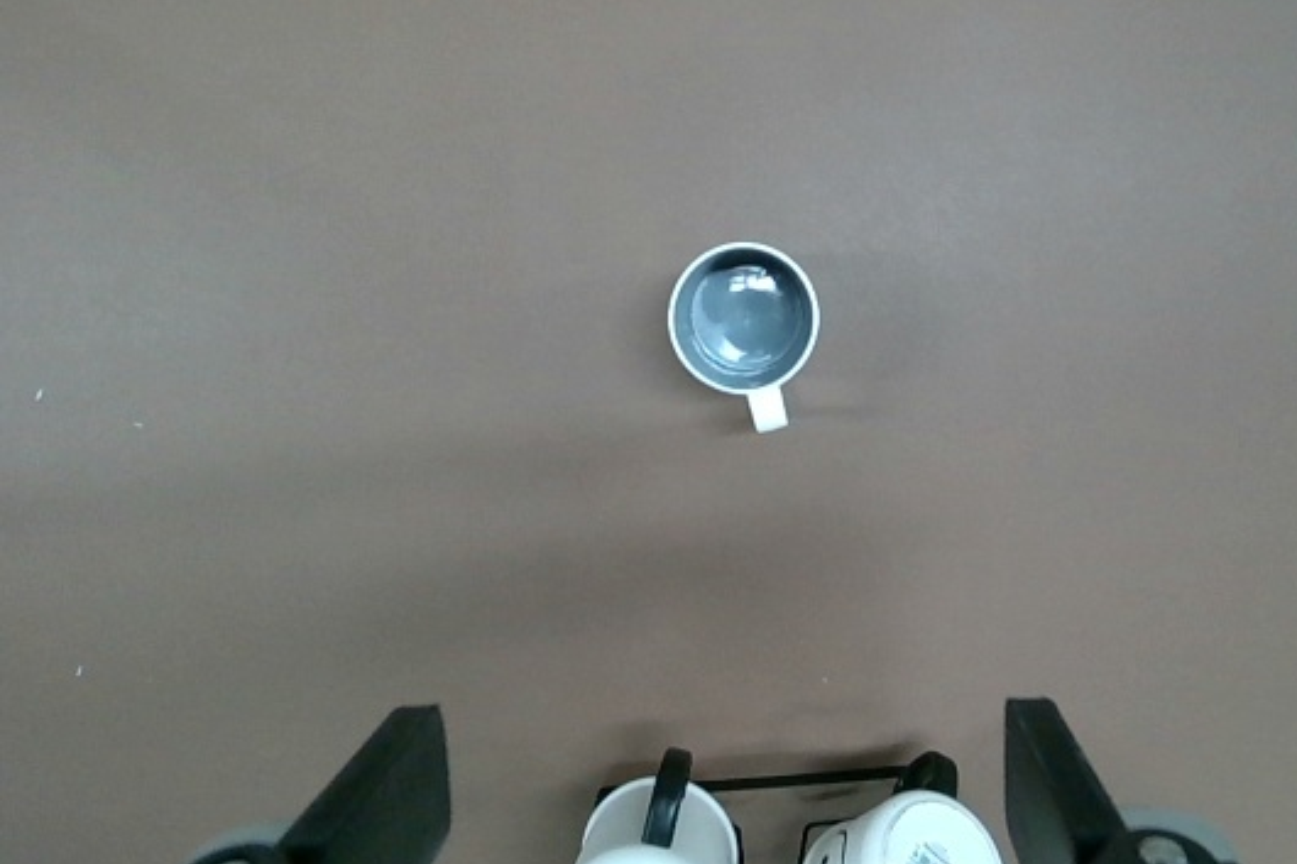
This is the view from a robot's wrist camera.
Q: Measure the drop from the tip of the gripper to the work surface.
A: 45.2 cm
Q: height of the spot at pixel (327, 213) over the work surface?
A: 0.0 cm
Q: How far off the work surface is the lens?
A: 61.0 cm
